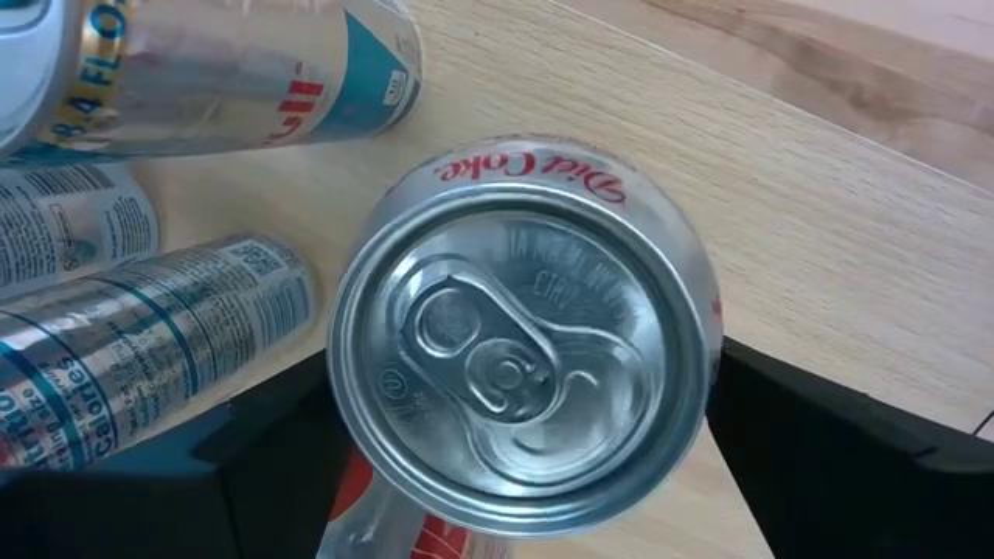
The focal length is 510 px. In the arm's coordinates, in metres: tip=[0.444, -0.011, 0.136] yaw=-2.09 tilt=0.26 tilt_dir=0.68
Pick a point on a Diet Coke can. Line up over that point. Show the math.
Diet Coke can: at (522, 365)
Where the gripper would land: (544, 367)
Error right in the image ≈ 0.001 m
Error up in the image ≈ 0.013 m
Image right, in the arm's axes = (cos(yaw), sin(yaw)) = (cos(-2.09), sin(-2.09)) = (-0.496, -0.868)
Image up, in the arm's axes = (-sin(yaw), cos(yaw)) = (0.868, -0.496)
Move = error right · image right + error up · image up = 0.001 · (-0.496, -0.868) + 0.013 · (0.868, -0.496) = (0.011, -0.007) m
Target = tip + move = (0.444, -0.011) + (0.011, -0.007) = (0.455, -0.018) m
Length of the move = √(0.011² + (-0.007)²) = 0.013 m
Already lined up (within 0.02 m)? 0.013 < 0.02, so yes
